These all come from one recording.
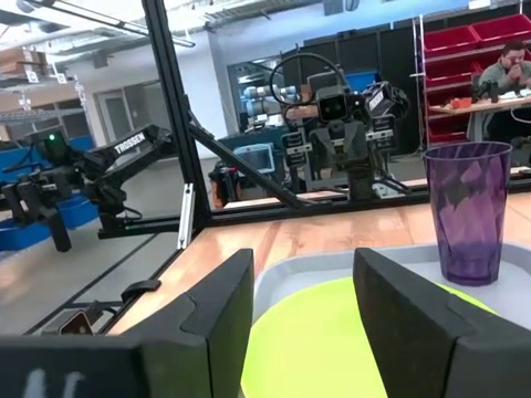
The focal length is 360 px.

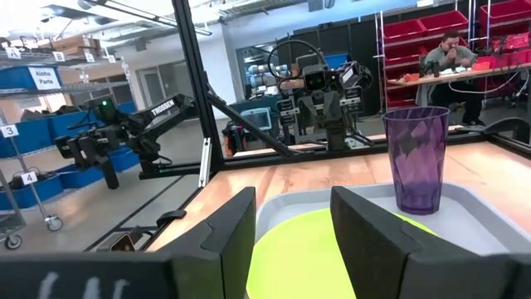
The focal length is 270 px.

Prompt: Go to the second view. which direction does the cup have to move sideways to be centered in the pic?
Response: left

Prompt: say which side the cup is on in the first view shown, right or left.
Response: right

